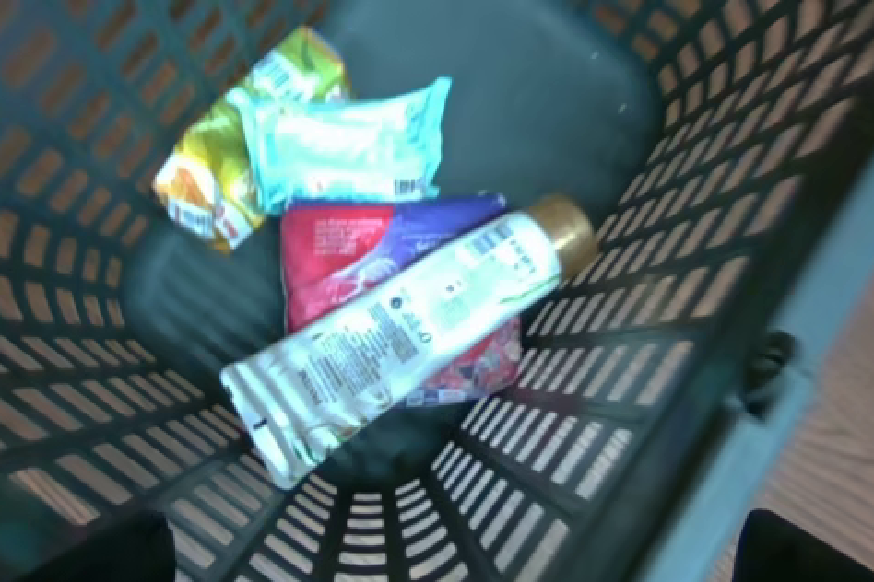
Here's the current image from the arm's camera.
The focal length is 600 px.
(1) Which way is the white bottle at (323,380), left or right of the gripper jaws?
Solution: left
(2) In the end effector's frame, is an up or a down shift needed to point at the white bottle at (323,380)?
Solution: down
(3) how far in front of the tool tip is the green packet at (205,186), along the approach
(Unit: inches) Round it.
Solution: 10 in
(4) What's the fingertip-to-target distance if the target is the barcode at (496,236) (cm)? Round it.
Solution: 24 cm
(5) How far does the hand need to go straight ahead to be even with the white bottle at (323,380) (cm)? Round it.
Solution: 20 cm
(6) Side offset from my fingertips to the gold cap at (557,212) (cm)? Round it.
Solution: right by 6 cm
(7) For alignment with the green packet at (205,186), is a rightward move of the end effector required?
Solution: no
